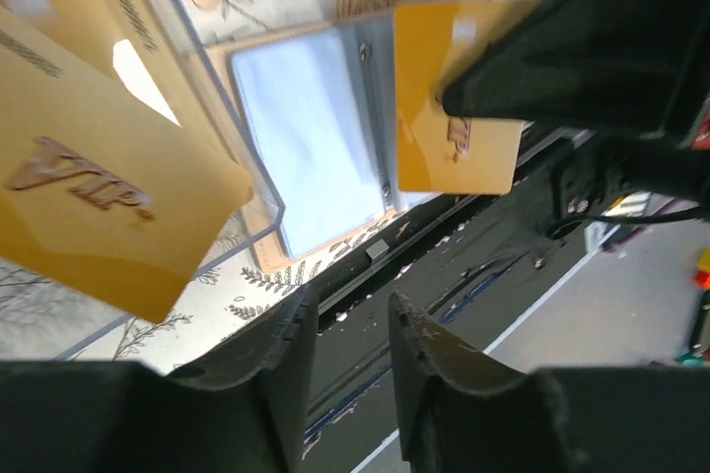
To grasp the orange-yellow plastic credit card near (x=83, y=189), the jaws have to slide left.
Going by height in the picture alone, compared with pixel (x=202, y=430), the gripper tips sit higher.
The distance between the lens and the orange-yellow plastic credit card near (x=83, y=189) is 113 millimeters.
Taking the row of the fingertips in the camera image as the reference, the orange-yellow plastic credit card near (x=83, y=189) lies above it.
